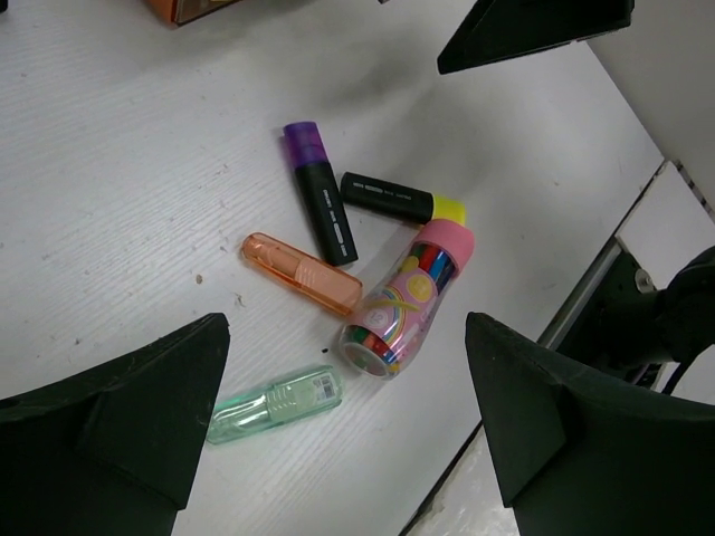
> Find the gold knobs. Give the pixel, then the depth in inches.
I can't spot any gold knobs.
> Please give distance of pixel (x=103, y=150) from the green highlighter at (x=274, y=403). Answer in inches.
I get 7.2 inches.
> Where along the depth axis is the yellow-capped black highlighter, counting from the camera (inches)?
13.1 inches or so.
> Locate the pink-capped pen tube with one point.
(x=408, y=296)
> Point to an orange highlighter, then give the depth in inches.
(x=301, y=271), 11.2 inches
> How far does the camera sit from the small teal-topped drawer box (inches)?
I don't see any small teal-topped drawer box in this image.
